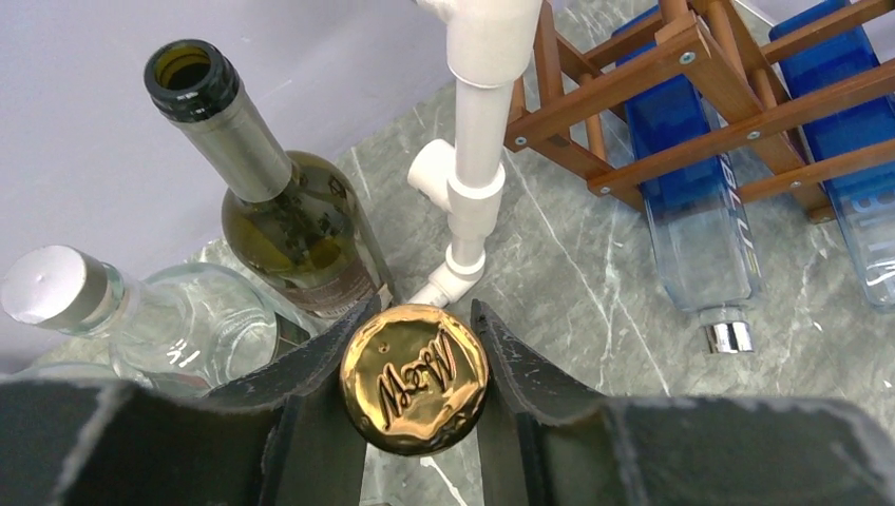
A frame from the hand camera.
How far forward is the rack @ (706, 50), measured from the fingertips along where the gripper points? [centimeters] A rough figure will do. 15 centimeters
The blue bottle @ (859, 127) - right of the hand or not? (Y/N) Y
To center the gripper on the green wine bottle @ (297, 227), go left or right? left
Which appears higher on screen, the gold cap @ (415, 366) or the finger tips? the finger tips
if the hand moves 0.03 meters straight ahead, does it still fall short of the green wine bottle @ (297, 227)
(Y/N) Y
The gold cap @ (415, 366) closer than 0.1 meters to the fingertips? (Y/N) Y
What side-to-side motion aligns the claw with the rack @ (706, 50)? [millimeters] 137 millimeters to the right
